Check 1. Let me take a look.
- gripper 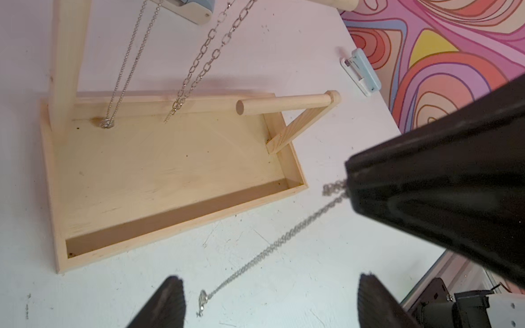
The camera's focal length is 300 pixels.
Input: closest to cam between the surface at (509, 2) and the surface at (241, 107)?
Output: surface at (241, 107)
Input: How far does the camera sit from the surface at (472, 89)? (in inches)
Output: 25.5
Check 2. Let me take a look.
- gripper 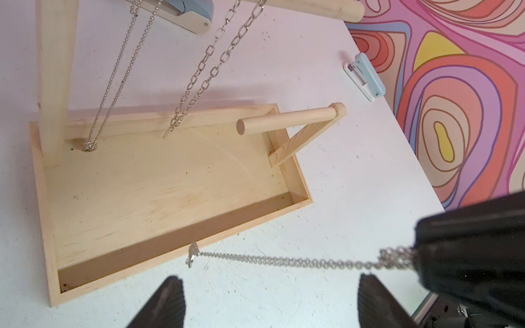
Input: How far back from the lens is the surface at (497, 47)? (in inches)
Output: 23.0
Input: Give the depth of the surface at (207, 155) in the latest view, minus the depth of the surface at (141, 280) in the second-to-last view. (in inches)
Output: 3.2
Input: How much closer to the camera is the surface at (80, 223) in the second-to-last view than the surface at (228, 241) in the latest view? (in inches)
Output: 3.0
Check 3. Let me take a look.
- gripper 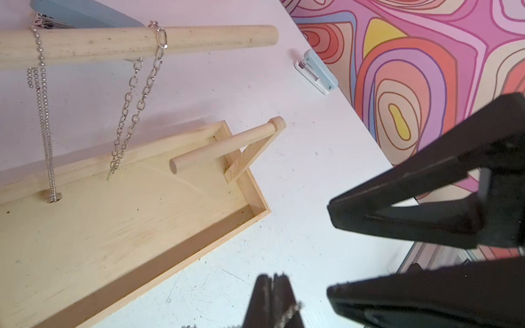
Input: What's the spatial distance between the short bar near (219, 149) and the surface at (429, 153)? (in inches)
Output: 8.5
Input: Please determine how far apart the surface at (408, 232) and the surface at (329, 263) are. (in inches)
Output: 15.3
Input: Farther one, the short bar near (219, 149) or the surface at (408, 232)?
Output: short bar near (219, 149)
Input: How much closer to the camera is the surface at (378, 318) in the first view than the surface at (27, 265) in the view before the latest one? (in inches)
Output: 7.6
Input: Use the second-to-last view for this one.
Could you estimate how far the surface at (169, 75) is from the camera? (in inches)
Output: 16.3
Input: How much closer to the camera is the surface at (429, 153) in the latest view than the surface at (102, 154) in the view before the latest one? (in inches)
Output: 8.6
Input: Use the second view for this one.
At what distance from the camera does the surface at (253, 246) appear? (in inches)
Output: 15.7
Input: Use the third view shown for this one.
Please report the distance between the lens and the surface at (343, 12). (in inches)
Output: 29.1
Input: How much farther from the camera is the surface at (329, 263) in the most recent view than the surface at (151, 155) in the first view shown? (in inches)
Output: 5.6
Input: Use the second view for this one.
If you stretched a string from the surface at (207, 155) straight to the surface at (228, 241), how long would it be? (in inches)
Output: 4.2
